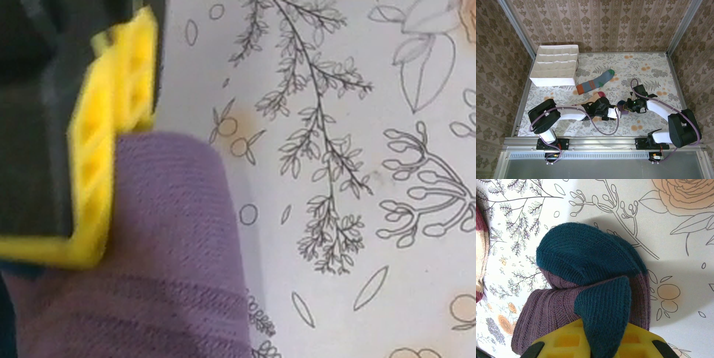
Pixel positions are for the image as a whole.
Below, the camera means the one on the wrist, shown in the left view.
How much farther from the viewer is the surface at (202, 94) than the purple sock at (164, 338) (cm)? No need to be exact. Answer in a sentence. -> The depth gap between the purple sock at (164, 338) and the farther surface at (202, 94) is 8cm.
What depth would a depth sensor at the camera report for the surface at (134, 290) (cm)? No need to be exact. Answer in a sentence. -> The photo places the surface at (134, 290) at a depth of 12cm.
Let me know whether the surface at (299, 142) is farther from the camera than 11cm. Yes or no? -> Yes
please estimate depth for the surface at (432, 41)
Give it in cm. No need to be exact. Answer in a sentence. -> The z-distance from the camera to the surface at (432, 41) is 17cm.
Note to self: check how much farther the surface at (347, 216) is from the camera than the surface at (102, 191). Give it in cm. No need to be exact. Answer in a sentence. -> Relative to the camera, the surface at (347, 216) is deeper than the surface at (102, 191) by 4cm.
Range to the surface at (220, 120) (cm)? No need to be exact. Answer in a sentence. -> The surface at (220, 120) lies at roughly 19cm from the camera.
